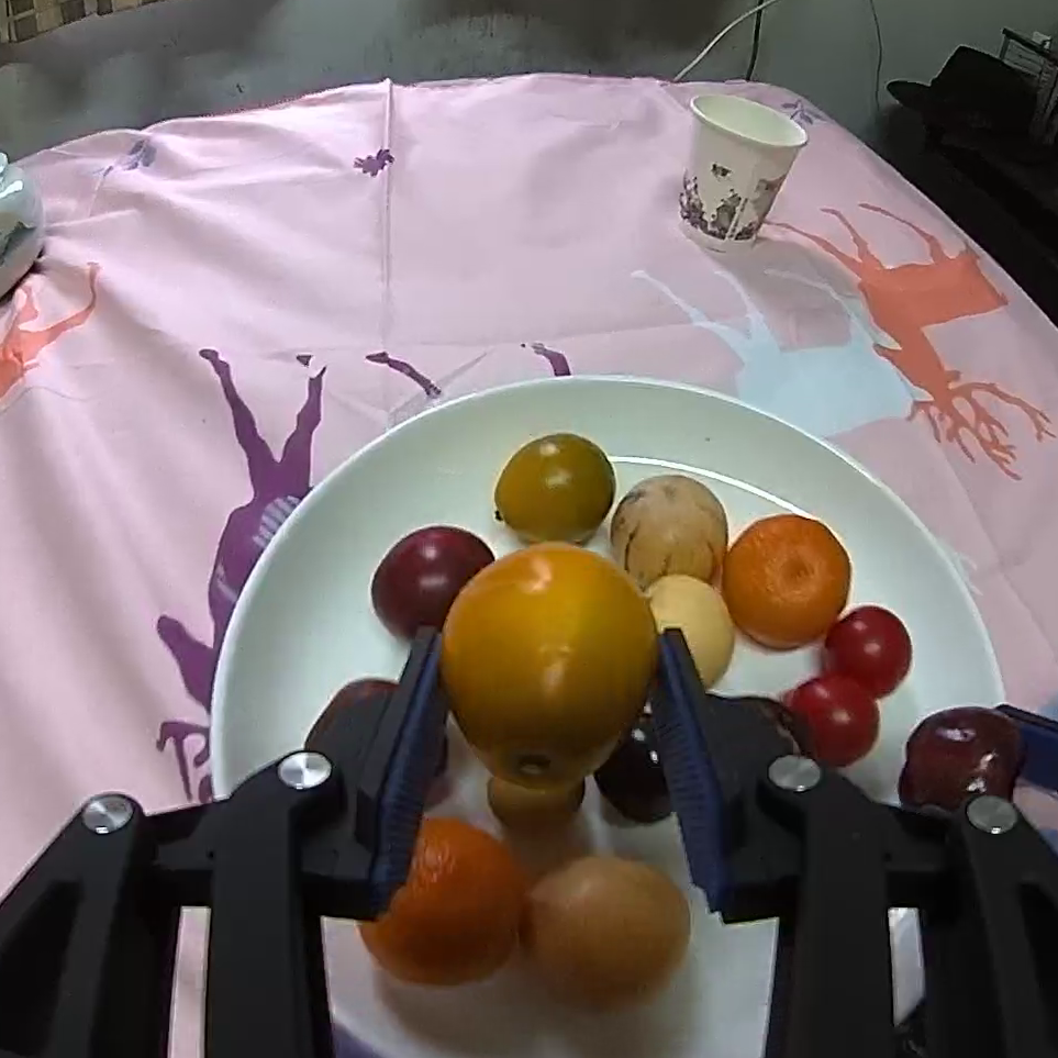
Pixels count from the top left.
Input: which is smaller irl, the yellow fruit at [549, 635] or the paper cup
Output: yellow fruit
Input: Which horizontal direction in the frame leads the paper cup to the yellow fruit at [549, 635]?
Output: left
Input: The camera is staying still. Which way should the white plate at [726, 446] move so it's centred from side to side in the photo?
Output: left
